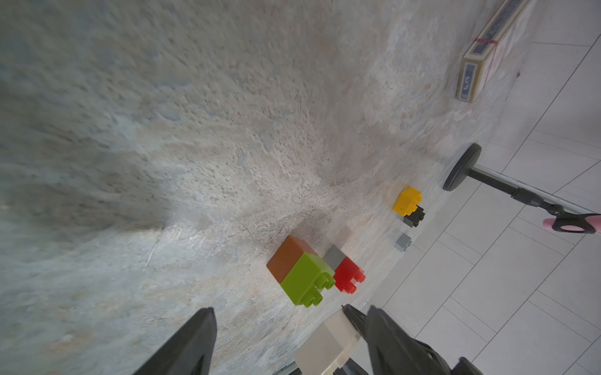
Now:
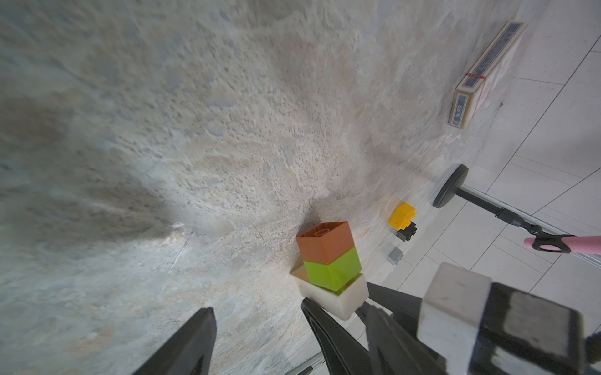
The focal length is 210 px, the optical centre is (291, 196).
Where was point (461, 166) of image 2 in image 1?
[473, 145]
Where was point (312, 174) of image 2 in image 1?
[297, 160]
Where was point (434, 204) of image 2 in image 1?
[444, 187]
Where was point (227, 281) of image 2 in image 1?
[214, 276]
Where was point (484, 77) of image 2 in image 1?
[495, 41]
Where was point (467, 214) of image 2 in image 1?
[481, 197]
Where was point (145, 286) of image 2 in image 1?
[118, 285]
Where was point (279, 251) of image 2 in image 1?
[269, 243]
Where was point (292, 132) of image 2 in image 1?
[267, 113]
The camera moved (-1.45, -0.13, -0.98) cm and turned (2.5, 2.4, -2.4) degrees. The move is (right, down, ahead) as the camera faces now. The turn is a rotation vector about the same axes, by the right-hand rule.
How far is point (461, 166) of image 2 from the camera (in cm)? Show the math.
Match in image 1: (473, 145)
Lens distortion: small
With the camera's turn undone = (473, 145) rotated by (-2.5, -2.4, 2.4) degrees = (458, 163)
Disparity in x = 458 − 461 = -3 px, too small to triangulate
Depth ≈ 49.3 cm
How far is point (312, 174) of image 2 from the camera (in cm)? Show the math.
Match in image 1: (297, 160)
Lens distortion: small
With the camera's turn undone = (297, 160) rotated by (-2.5, -2.4, 2.4) degrees = (289, 169)
Disparity in x = 289 − 312 = -23 px
Pixels from centre = 289 − 291 = -2 px
Depth = (focal length × move right − pixels from centre × move ahead) / disparity = (210 × (-1.45) − (-2) × (-0.98)) / (-23) = (-304.5 − 1.96) / (-23) = -306.46 / (-23) = 13.3 cm
